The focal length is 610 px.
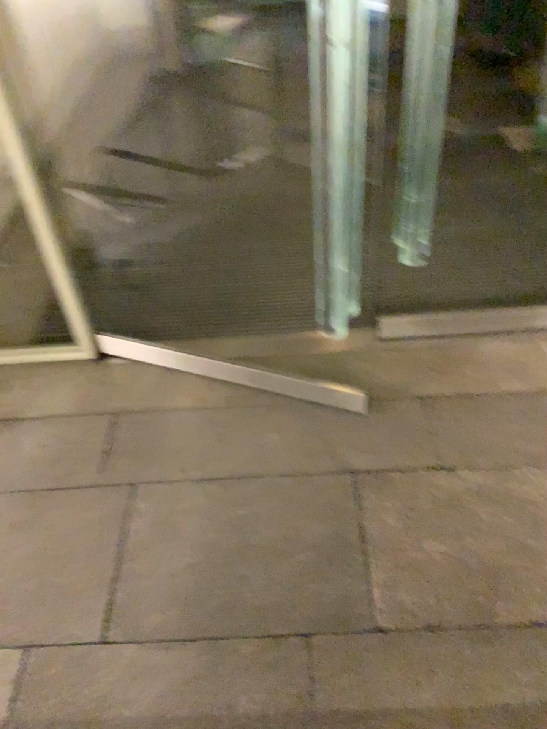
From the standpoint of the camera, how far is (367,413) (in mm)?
2338

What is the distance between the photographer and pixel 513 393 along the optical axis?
93.1 inches

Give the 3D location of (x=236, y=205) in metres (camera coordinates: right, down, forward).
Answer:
(-0.22, -0.92, 3.71)

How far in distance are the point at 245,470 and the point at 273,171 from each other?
98.0 inches

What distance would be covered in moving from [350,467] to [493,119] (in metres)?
3.35

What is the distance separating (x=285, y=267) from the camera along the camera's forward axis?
3162 mm

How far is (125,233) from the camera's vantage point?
11.7ft

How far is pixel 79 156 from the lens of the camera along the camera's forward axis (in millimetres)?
4516

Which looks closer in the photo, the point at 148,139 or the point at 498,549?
the point at 498,549

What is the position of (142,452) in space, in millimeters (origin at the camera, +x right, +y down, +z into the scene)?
(-480, 355, 2252)

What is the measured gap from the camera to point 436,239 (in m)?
3.26

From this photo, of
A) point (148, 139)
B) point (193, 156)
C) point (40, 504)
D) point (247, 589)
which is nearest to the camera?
point (247, 589)

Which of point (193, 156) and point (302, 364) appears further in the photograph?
point (193, 156)

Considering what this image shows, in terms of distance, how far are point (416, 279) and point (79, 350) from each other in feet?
5.31

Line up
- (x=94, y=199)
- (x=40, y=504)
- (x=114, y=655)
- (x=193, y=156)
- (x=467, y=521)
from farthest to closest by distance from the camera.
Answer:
(x=193, y=156) → (x=94, y=199) → (x=40, y=504) → (x=467, y=521) → (x=114, y=655)

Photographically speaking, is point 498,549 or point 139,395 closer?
point 498,549

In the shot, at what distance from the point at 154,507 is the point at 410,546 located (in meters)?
0.85

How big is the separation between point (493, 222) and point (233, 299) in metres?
1.53

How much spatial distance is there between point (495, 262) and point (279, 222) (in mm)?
1210

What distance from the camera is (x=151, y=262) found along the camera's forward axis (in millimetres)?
3297

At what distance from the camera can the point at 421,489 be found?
205 cm

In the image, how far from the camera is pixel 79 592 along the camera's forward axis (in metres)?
1.84

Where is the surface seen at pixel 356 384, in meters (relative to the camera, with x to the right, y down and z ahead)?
(0.34, 0.11, 2.45)
